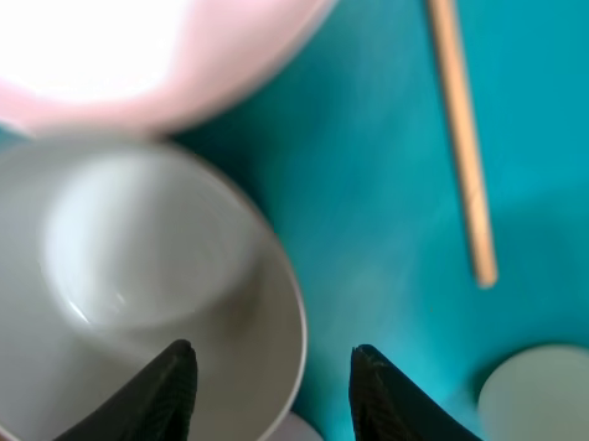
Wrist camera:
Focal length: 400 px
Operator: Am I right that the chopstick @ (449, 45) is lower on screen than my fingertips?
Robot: no
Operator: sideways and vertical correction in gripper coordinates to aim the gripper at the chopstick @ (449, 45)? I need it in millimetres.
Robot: 57 millimetres right, 66 millimetres up
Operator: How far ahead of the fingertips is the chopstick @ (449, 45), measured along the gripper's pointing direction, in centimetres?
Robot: 7.0 centimetres
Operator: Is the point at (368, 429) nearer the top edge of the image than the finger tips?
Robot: no
